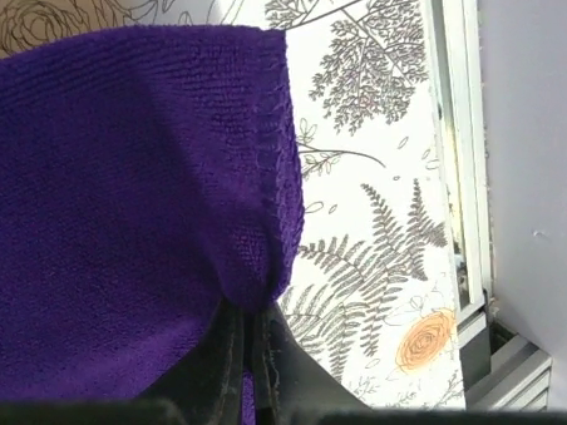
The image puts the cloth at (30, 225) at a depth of 12.6 centimetres.
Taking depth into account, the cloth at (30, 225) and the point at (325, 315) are 14.1 centimetres apart.
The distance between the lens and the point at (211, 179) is 12.8 centimetres.
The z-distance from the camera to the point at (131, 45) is 11.4 centimetres.
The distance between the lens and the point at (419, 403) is 32.5 centimetres.
